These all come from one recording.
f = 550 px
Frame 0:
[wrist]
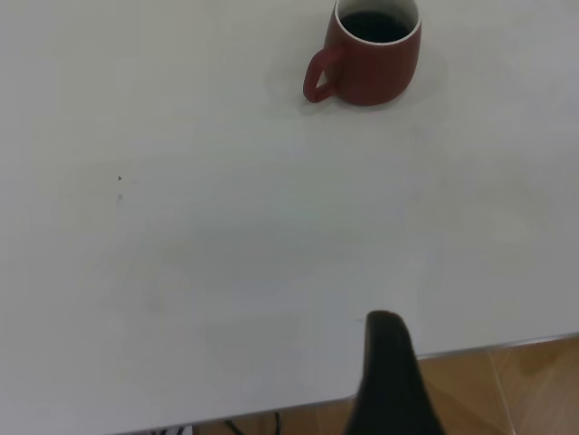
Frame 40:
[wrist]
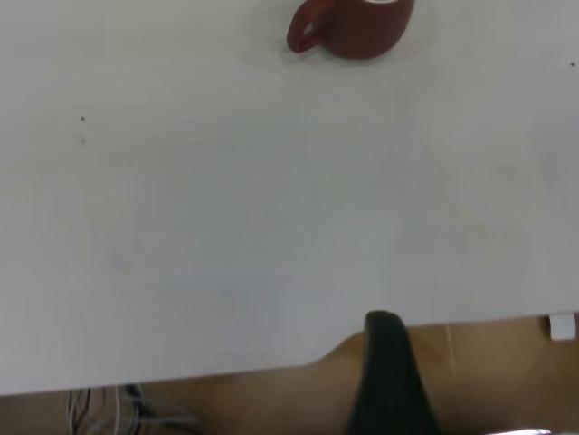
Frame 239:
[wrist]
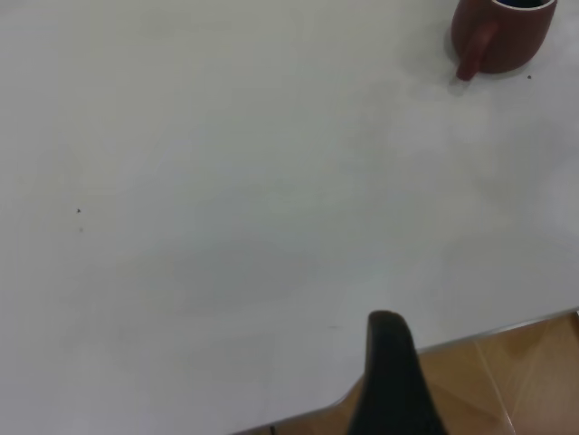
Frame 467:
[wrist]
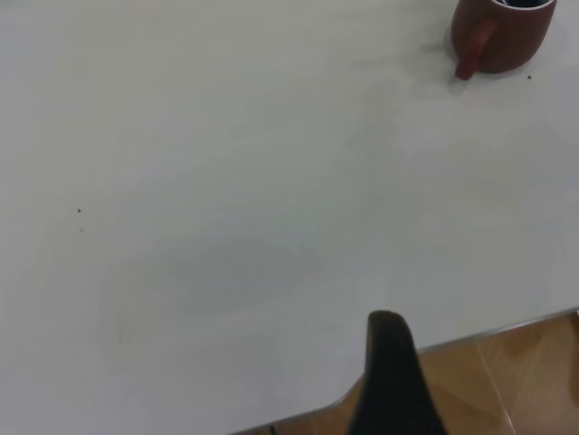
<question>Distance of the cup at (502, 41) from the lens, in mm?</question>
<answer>543</answer>
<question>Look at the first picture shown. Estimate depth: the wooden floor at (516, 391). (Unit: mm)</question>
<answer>1482</answer>
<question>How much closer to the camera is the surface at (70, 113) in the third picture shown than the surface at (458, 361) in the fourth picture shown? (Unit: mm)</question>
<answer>931</answer>
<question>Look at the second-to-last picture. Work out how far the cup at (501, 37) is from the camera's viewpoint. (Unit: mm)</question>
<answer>538</answer>
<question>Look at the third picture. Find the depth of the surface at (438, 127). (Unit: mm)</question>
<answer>573</answer>
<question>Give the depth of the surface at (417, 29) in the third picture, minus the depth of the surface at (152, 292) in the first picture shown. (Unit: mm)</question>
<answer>138</answer>
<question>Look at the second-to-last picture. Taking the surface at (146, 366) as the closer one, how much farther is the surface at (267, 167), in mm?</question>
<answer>84</answer>
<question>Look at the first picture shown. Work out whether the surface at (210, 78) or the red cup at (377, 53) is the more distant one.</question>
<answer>surface at (210, 78)</answer>
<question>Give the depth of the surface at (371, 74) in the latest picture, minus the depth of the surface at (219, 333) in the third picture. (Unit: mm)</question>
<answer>121</answer>
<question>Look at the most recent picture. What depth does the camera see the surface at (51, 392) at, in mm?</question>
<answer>464</answer>
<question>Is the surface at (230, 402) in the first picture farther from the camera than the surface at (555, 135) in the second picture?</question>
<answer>No.</answer>
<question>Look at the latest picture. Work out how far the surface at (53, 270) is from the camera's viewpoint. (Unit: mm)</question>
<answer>511</answer>
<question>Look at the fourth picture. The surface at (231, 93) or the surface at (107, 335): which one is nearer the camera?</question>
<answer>surface at (107, 335)</answer>
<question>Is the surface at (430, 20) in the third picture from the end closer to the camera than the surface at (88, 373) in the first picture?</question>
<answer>No.</answer>
